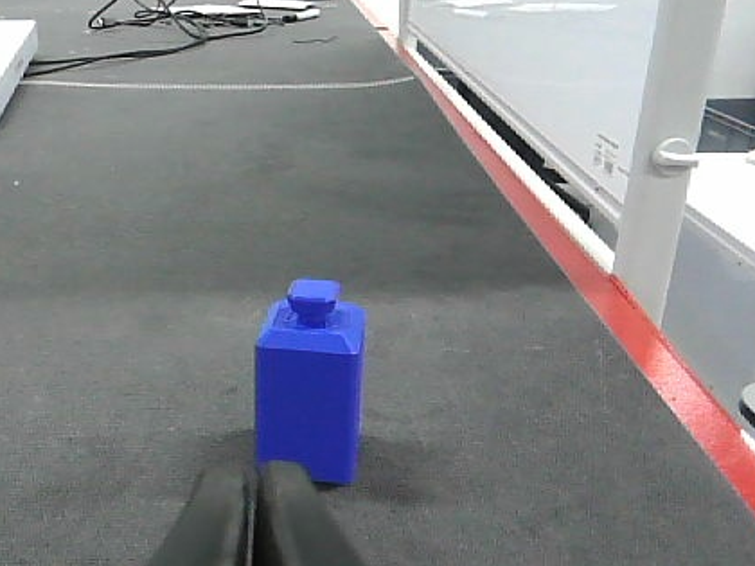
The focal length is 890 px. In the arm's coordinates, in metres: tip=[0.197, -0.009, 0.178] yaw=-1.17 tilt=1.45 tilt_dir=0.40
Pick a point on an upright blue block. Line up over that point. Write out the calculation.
Upright blue block: at (310, 387)
Where the gripper would land: below the picture
Gap right in the picture: about 0.031 m
Gap up in the picture: about 0.238 m
Picture right, in the arm's axes = (cos(yaw), sin(yaw)) = (cos(-1.17), sin(-1.17)) = (0.390, -0.921)
Picture up, in the arm's axes = (-sin(yaw), cos(yaw)) = (0.921, 0.390)
Move = gap right * picture right + gap up * picture up = 0.031 * (0.390, -0.921) + 0.238 * (0.921, 0.390) = (0.231, 0.064) m
Target = tip + move = (0.197, -0.009) + (0.231, 0.064) = (0.428, 0.055) m
Distance to move = sqrt(0.231^2 + 0.064^2) = 0.240 m
Lined up before moving (within 0.02 m)? 0.240 >= 0.02, so no
